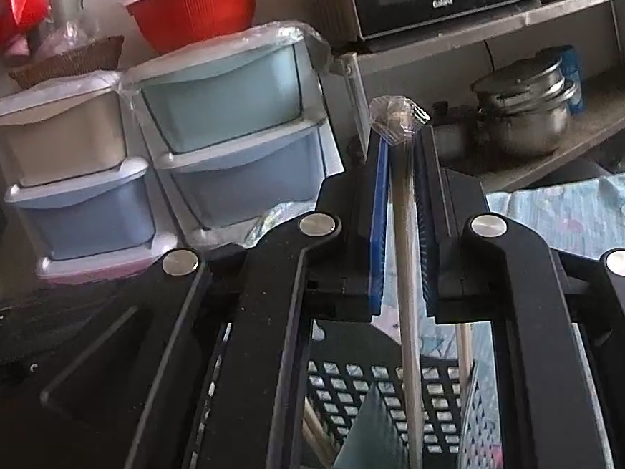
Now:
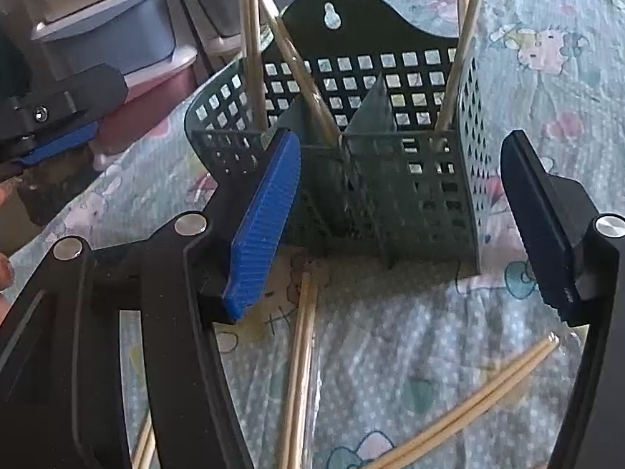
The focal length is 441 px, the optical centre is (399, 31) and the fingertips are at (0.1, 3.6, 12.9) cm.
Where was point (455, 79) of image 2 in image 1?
[461, 399]
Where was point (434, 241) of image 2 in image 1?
out of view
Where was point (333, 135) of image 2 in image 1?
[323, 453]
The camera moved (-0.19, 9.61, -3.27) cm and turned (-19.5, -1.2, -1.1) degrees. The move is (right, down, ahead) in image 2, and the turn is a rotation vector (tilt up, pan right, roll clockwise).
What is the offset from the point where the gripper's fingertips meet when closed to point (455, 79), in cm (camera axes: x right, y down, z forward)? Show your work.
In image 1: (461, 399)
Lens distortion: too large to triangulate
Estimated depth ≈ 22.1 cm
Right of the camera = (x − centre x) × depth / focal length = (455 − 399) × 22.1 / 441 = 2.8 cm
Down from the camera = (y − centre y) × depth / focal length = (79 − 31) × 22.1 / 441 = 2.4 cm
Offset = (right, down, depth) − fingertips = (2.8, 2.4, 22.1) − (0.1, 3.6, 12.9) = (2.7, -1.2, 9.2) cm
Would the fingertips close on that exact spot? no
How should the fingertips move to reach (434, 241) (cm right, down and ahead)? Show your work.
In image 1: out of view, so can't triangulate
Estimated depth ≈ 23.9 cm
Right of the camera ≈ 2.0 cm
Down from the camera ≈ 12.4 cm
Offset = (right, down, depth) − fingertips = (2.0, 12.4, 23.9) − (0.1, 3.6, 12.9) = (1.9, 8.8, 11.0) cm
Would the fingertips close on that exact spot? no
